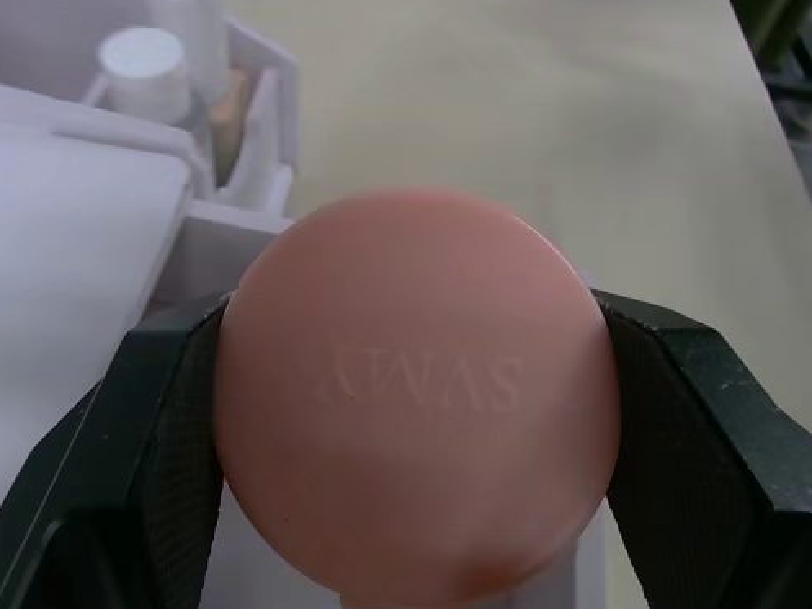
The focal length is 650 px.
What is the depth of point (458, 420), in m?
0.07
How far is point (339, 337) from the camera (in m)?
0.08
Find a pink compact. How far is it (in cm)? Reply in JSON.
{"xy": [417, 386], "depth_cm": 7.5}
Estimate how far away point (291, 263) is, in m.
0.08
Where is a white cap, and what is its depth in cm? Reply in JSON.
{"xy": [141, 59], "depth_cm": 18.2}
